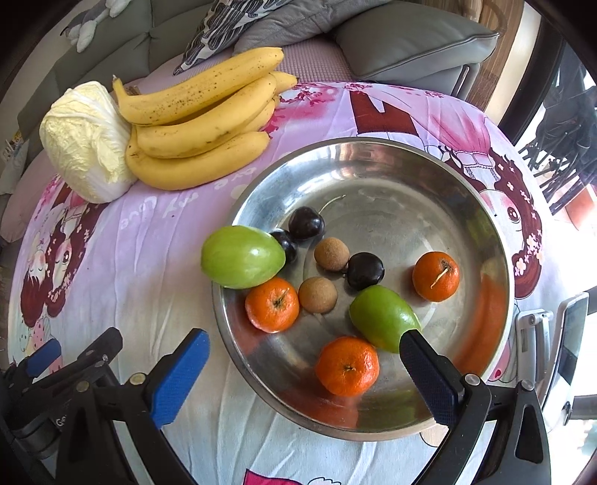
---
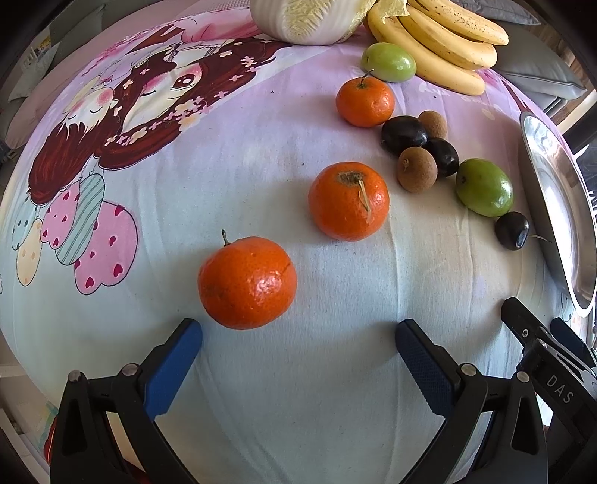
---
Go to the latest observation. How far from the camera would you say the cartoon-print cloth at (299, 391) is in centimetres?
9.5 cm

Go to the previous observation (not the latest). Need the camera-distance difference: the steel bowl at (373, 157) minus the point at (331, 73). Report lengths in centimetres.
-12.2 cm

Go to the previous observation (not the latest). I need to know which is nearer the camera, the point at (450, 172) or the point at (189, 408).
the point at (189, 408)

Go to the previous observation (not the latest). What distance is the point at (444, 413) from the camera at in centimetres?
5.8 cm

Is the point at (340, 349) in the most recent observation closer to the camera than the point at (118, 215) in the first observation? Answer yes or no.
yes

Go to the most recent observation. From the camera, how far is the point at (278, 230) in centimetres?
11.2 cm

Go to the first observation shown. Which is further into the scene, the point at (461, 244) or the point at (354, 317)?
the point at (461, 244)

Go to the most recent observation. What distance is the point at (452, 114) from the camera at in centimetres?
13.9 cm

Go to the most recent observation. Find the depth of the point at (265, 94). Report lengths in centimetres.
13.2 cm

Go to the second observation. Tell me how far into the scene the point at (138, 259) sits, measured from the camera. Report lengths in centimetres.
10.7 cm

